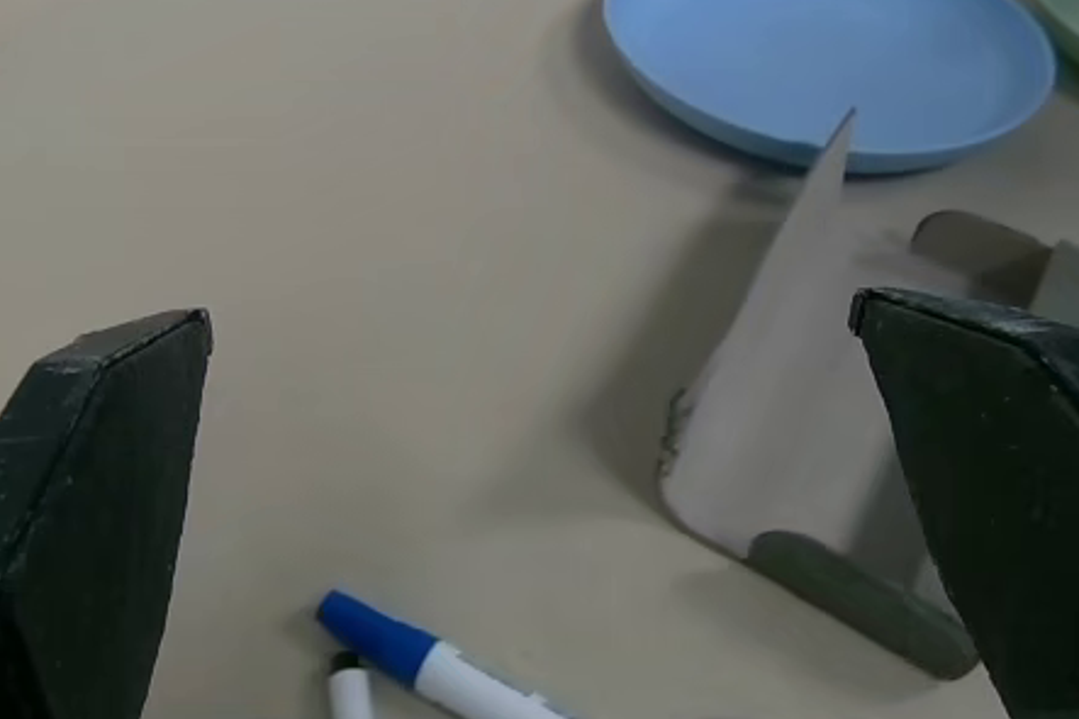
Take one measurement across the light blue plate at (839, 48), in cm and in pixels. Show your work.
Actual span ≈ 17.9 cm
Endpoints: (607, 21), (1052, 74)
Span in pixels = √((1052 − 607)² + (74 − 21)²) = 448 px
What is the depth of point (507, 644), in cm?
25.0
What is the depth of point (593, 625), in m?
0.255
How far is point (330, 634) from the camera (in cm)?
25.0
